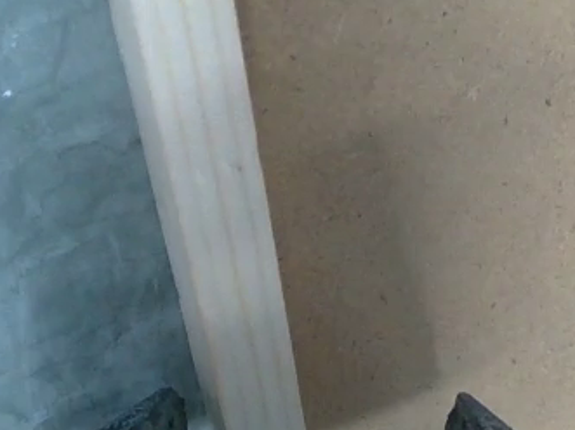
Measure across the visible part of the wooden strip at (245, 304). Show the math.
Real size: about 1.7 cm
Edge pixels: (184, 318), (281, 297)
Apparent size = sqrt((281 - 184)^2 + (318 - 297)^2) = 99 px
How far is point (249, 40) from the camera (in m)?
0.123
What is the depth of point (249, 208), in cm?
12.4
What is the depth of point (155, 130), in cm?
11.5
